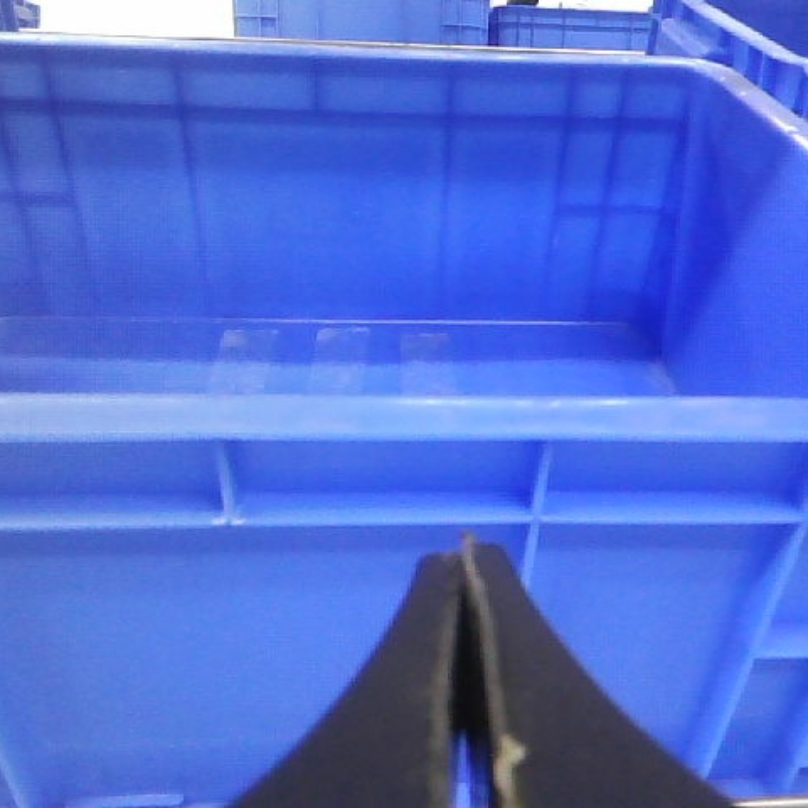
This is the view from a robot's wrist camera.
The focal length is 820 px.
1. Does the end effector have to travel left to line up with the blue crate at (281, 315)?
Yes.
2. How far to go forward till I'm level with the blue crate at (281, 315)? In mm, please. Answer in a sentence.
Along where the gripper points, the separation between its tips and the blue crate at (281, 315) is 371 millimeters.
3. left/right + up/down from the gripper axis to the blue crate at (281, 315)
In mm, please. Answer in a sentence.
It's 99 millimeters left and 60 millimeters down in the gripper's frame.
